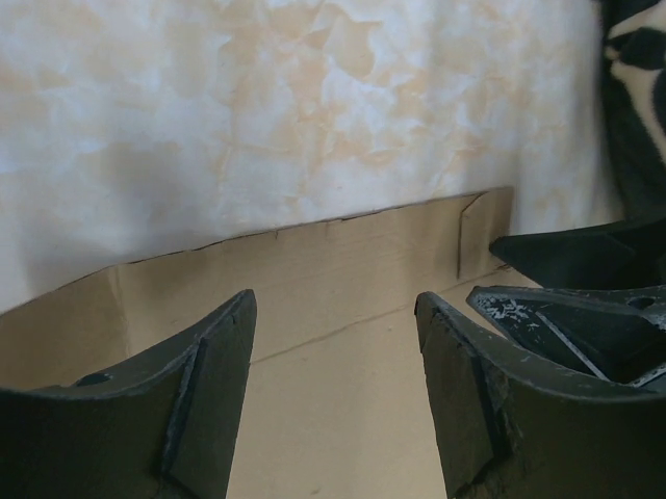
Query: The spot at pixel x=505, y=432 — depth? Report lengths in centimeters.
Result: I'd say 7.3 cm.
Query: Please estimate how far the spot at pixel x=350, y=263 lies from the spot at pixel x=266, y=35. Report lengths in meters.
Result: Roughly 0.111 m.
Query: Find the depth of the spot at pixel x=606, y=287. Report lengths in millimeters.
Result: Looks like 253 mm.
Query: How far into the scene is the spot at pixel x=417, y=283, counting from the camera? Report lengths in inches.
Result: About 9.7 in.
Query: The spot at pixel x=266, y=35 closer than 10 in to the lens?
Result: yes
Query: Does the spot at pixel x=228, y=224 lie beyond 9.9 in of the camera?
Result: no
